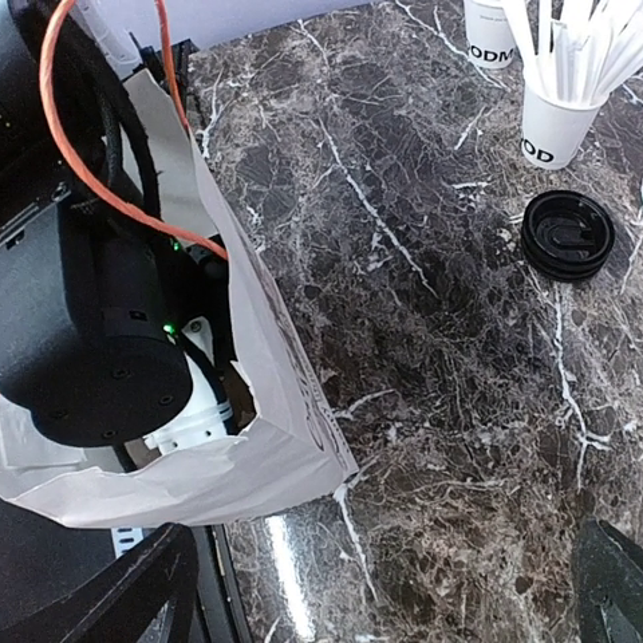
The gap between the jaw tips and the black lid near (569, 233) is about 39cm.
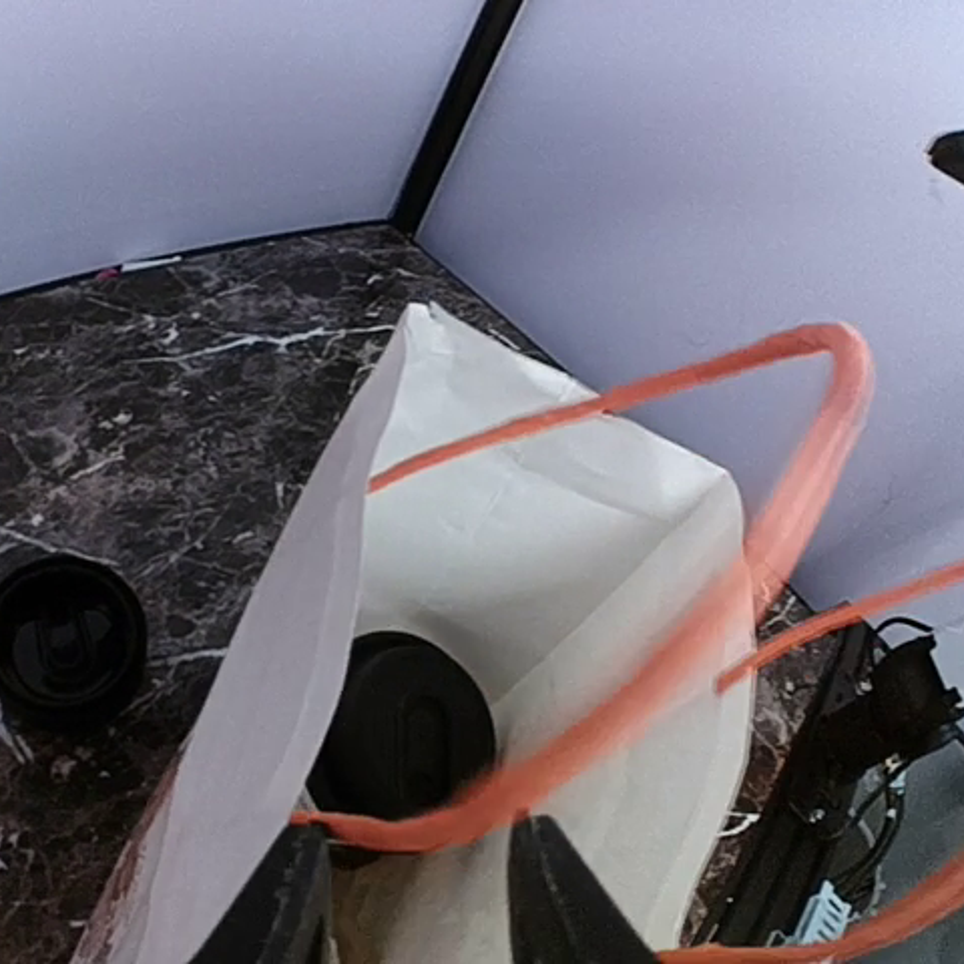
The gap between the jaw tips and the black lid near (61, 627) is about 30cm.
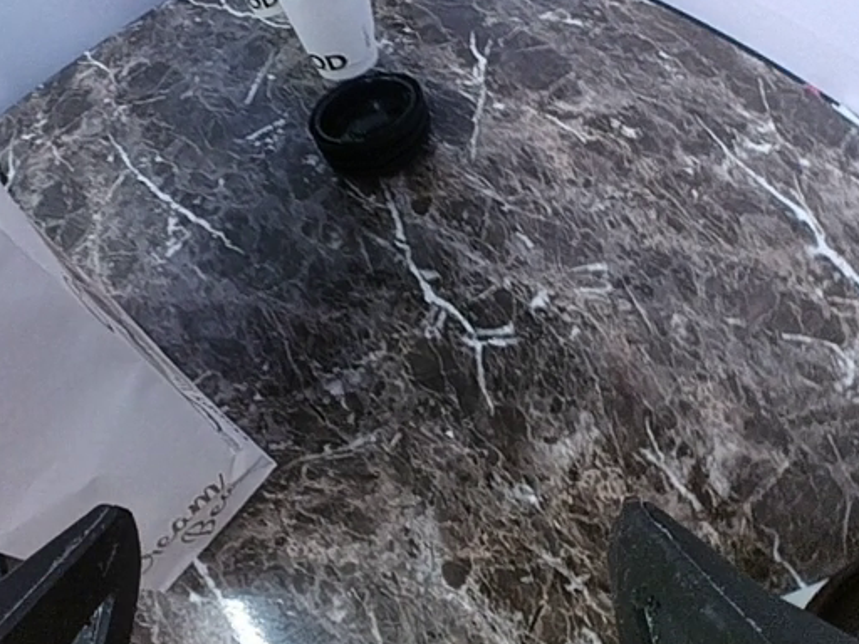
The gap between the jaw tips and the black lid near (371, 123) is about 37cm.
